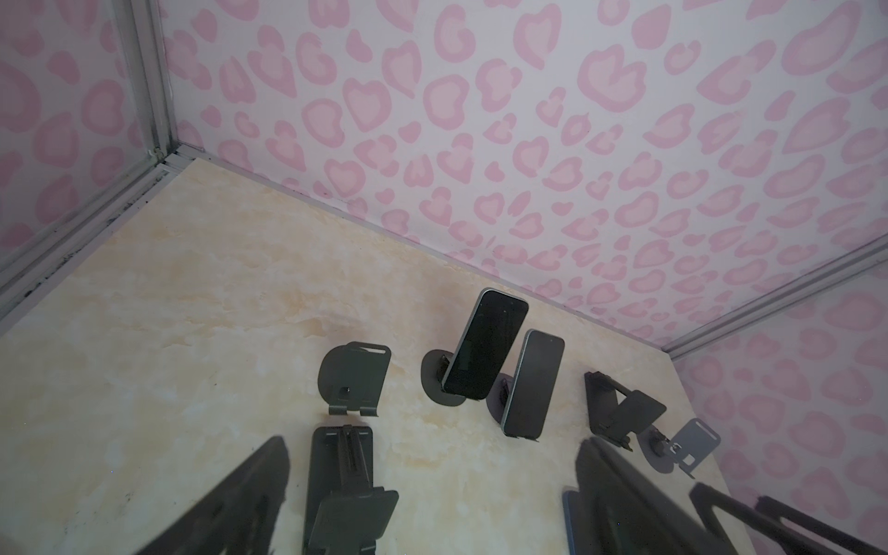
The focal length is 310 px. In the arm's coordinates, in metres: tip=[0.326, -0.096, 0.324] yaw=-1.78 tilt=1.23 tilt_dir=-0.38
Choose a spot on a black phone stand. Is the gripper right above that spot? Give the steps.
Black phone stand: pixel (349, 509)
Spot straight below the gripper: (289, 539)
Error right in the image ≈ 0.035 m
Error up in the image ≈ 0.015 m
Image right, in the arm's axes = (cos(yaw), sin(yaw)) = (cos(-1.78), sin(-1.78)) = (-0.208, -0.978)
Image up, in the arm's axes = (-sin(yaw), cos(yaw)) = (0.978, -0.208)
Move = error right * image right + error up * image up = 0.035 * (-0.208, -0.978) + 0.015 * (0.978, -0.208) = (0.007, -0.037) m
New position = tip + move = (0.326, -0.096) + (0.007, -0.037) = (0.333, -0.133) m
Distance to move = sqrt(0.007^2 + (-0.037)^2) = 0.038 m
Lined up (within 0.02 m)? 0.038 >= 0.02, so no
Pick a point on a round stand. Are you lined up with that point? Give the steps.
Round stand: pixel (497, 407)
Spot straight below the gripper: (289, 539)
Error right in the image ≈ 0.266 m
Error up in the image ≈ 0.156 m
Image right, in the arm's axes = (cos(yaw), sin(yaw)) = (cos(-1.78), sin(-1.78)) = (-0.208, -0.978)
Image up, in the arm's axes = (-sin(yaw), cos(yaw)) = (0.978, -0.208)
Move = error right * image right + error up * image up = 0.266 * (-0.208, -0.978) + 0.156 * (0.978, -0.208) = (0.097, -0.293) m
New position = tip + move = (0.326, -0.096) + (0.097, -0.293) = (0.423, -0.389) m
Distance to move = sqrt(0.097^2 + (-0.293)^2) = 0.309 m
Lined up (within 0.02 m)? 0.309 >= 0.02, so no
